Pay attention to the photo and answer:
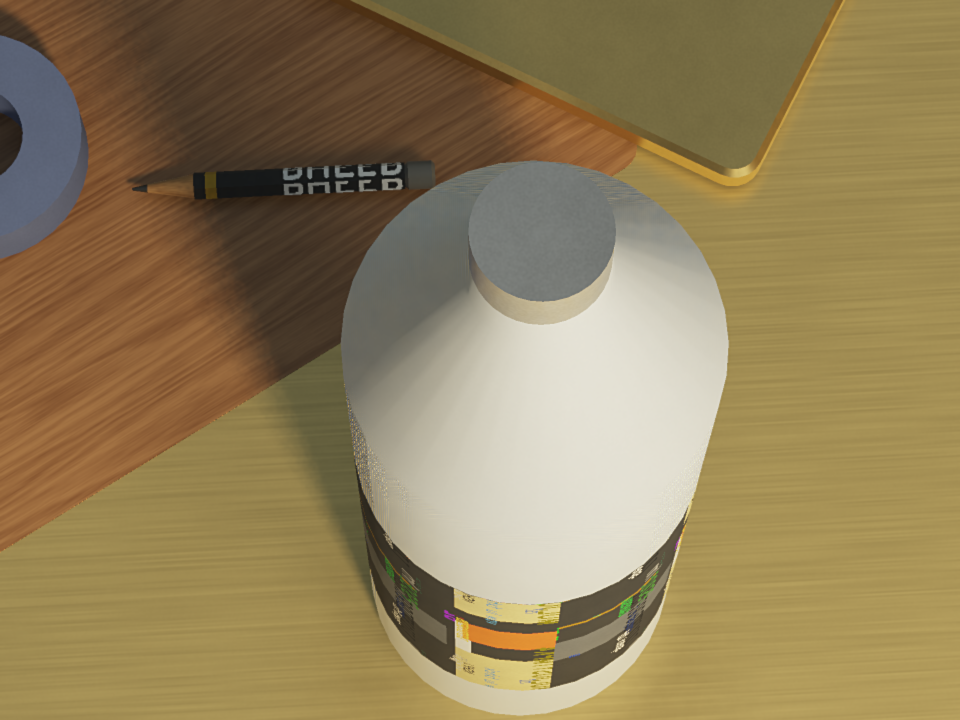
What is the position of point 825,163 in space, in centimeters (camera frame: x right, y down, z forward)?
(10.7, -6.1, 97.8)

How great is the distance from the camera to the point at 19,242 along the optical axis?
961mm

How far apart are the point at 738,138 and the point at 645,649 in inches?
6.28

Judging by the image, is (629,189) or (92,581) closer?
(629,189)

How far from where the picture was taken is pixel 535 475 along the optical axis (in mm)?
693

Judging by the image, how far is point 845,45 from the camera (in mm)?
989

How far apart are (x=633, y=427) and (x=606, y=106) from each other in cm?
29.4

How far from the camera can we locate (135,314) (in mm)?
963

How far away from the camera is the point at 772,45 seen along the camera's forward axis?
0.976 m

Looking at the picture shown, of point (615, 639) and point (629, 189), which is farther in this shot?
point (615, 639)

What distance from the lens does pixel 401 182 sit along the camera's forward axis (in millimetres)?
968

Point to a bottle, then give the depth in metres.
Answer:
(529, 426), 0.682 metres

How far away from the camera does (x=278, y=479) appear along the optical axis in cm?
94.9

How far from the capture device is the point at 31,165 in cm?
95.6

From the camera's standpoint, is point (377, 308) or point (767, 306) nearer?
point (377, 308)

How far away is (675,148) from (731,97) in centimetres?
2.4

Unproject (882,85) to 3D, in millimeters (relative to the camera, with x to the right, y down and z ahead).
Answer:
(125, -85, 985)

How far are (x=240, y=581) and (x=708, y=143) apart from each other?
195 mm
